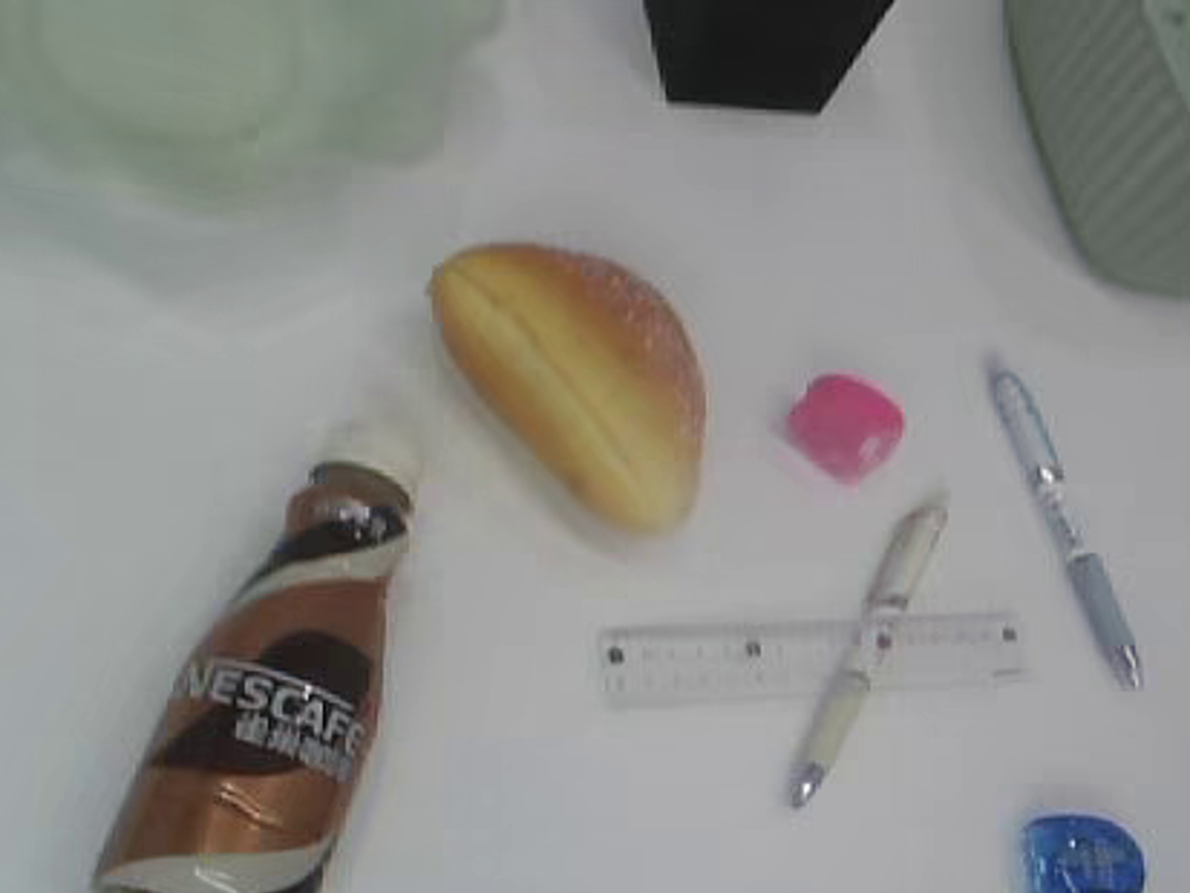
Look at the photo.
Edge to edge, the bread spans 0.064 m.
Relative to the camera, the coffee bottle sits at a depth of 0.367 m.
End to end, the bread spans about 0.105 m.
